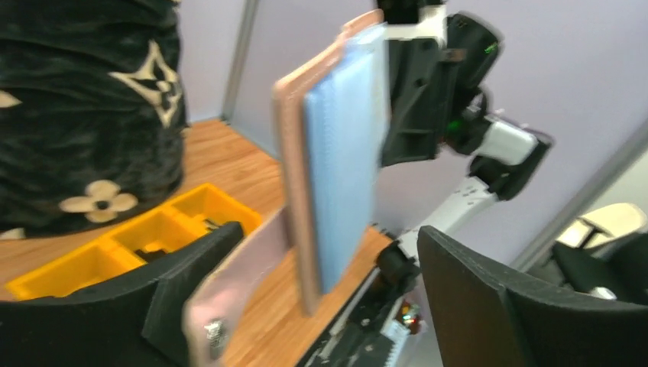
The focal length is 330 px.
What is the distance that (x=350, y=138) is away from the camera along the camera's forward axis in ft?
0.462

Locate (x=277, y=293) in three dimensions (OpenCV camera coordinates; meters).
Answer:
(-0.101, 0.208, 0.640)

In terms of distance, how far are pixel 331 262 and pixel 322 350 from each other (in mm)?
514

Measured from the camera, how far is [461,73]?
33.4 centimetres

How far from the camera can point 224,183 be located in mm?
854

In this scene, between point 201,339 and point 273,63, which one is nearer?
point 201,339

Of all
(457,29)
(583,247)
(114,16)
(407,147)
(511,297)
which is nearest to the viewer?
(511,297)

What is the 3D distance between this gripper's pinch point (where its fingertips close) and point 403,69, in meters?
0.178

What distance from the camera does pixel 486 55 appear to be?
0.331m

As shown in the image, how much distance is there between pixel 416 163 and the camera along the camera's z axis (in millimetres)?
906

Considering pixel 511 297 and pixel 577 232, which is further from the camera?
pixel 577 232

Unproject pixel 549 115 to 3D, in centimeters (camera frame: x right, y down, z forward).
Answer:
(48.0, -15.5, 71.6)

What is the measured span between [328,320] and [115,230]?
0.408m

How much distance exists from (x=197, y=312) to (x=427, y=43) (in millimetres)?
258

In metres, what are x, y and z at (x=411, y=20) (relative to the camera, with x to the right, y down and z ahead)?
(0.071, -0.144, 0.283)

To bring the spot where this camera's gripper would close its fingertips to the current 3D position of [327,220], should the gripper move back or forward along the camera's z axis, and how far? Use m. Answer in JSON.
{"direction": "back", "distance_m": 0.024}

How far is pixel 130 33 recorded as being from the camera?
52.1cm

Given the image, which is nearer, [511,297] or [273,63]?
[511,297]

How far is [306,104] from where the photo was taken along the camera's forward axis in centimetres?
10.4

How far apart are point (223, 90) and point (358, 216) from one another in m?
1.064

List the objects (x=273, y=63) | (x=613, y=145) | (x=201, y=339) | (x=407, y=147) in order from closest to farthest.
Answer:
(x=201, y=339)
(x=407, y=147)
(x=613, y=145)
(x=273, y=63)

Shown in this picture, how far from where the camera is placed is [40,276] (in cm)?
43.8

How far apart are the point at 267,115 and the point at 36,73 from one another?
2.205 ft

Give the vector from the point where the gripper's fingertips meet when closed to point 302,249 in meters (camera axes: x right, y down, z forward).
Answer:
(-0.010, 0.005, -0.025)

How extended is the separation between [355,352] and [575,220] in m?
0.584

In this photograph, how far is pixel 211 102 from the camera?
1091 mm

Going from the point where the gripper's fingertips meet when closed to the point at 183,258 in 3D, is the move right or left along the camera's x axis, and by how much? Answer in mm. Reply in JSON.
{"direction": "left", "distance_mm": 42}
